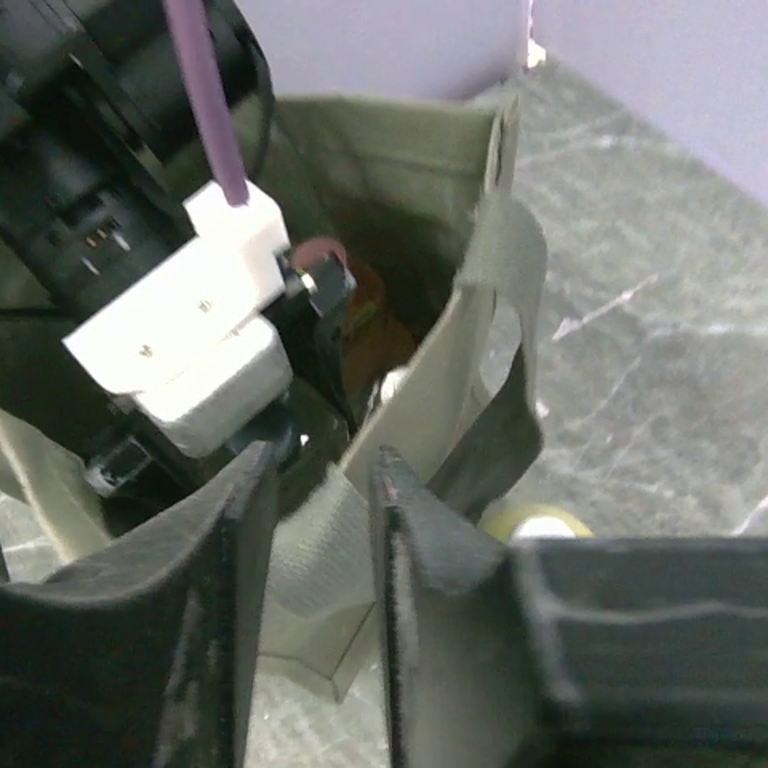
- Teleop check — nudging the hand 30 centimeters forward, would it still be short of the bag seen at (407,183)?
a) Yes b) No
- b
